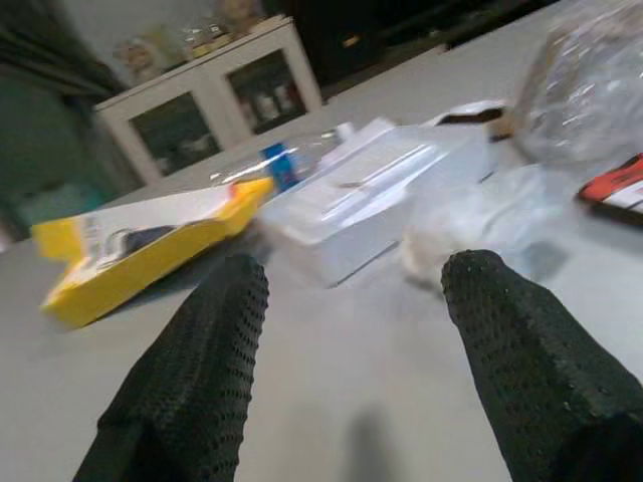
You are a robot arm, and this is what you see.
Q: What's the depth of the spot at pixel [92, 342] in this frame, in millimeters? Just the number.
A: 295
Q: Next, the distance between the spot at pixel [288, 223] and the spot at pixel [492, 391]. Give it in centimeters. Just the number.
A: 20.3
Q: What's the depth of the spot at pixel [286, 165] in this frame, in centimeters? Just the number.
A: 37.9
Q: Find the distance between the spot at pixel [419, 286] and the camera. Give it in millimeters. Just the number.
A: 209
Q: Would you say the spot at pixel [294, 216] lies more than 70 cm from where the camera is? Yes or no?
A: no
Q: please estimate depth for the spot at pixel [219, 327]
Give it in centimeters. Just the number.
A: 7.1
